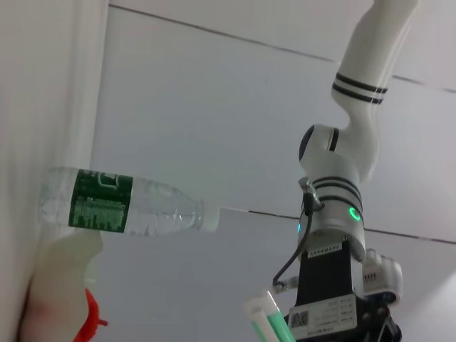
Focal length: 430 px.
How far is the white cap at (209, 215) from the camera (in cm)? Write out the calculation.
Real size ≈ 2.9 cm
Edge pixels: (208, 232), (211, 205)
Size in pixels = √((211 - 208)² + (232 - 205)²) = 27 px
Distance = focal length · real size / size in pixels = 430 · 2.9 / 27 = 46.2 cm
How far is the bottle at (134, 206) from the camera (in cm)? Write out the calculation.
Real size ≈ 17.6 cm
Edge pixels: (41, 192), (218, 219)
Size in pixels = √((218 - 41)² + (219 - 192)²) = 179 px
Distance = focal length · real size / size in pixels = 430 · 17.6 / 179 = 42.3 cm
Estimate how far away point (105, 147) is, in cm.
93.4
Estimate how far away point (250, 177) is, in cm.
101.1
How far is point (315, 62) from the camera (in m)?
0.875
